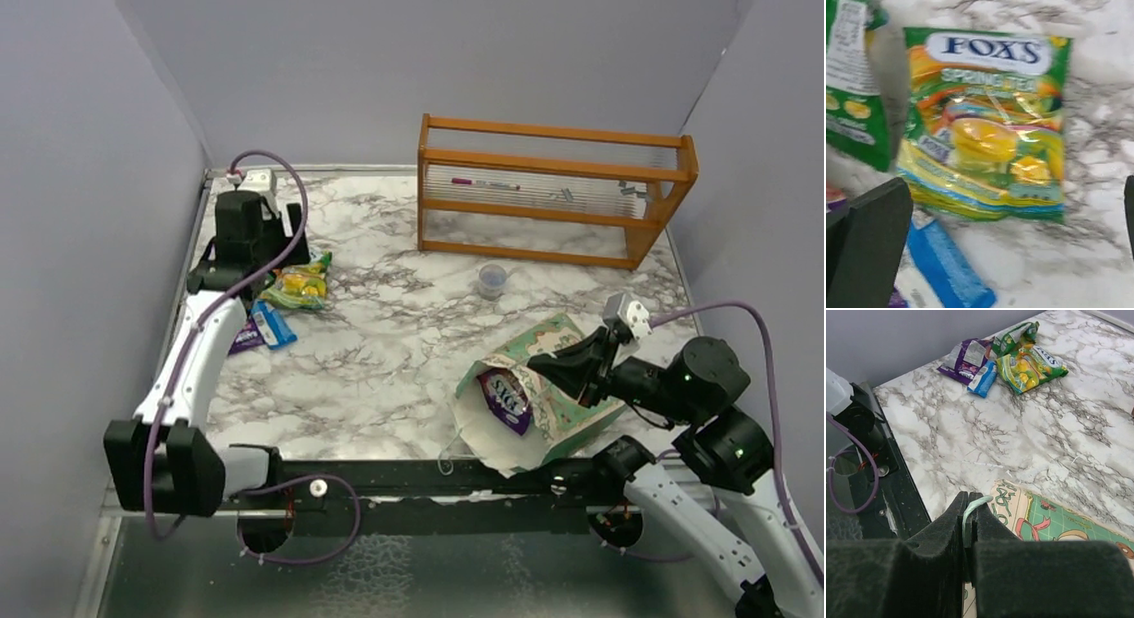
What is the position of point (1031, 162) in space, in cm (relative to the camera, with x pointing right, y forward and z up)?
(4.0, 32.5, -0.6)

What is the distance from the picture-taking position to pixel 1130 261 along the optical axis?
34.3 centimetres

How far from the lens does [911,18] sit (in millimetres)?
369

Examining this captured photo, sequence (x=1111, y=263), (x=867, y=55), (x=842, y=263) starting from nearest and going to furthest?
1. (x=842, y=263)
2. (x=867, y=55)
3. (x=1111, y=263)

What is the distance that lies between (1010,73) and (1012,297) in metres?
0.177

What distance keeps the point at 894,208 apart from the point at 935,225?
20.0 centimetres

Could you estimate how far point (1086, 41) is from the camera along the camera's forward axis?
0.360 metres

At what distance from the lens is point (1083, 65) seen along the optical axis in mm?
359

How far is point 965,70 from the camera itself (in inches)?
12.56

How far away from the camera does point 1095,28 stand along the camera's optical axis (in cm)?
36.1

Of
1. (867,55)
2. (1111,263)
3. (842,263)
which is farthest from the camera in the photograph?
(1111,263)

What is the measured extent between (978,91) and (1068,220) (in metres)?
0.128

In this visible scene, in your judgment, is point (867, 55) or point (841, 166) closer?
point (867, 55)

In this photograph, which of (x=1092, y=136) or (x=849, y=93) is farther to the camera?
(x=1092, y=136)

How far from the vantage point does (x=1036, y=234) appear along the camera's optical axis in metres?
0.349

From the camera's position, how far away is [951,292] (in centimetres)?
33.1

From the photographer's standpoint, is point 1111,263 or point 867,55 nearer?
point 867,55

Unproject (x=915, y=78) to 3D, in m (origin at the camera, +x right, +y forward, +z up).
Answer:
(-0.046, 0.317, 0.055)

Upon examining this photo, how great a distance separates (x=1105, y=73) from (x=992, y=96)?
0.353 ft

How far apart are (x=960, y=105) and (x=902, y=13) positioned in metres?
0.108

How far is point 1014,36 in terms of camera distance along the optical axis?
13.31 inches

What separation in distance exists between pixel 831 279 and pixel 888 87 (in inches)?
11.18

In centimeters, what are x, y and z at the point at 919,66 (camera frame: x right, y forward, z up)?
(-4.3, 31.7, 6.4)
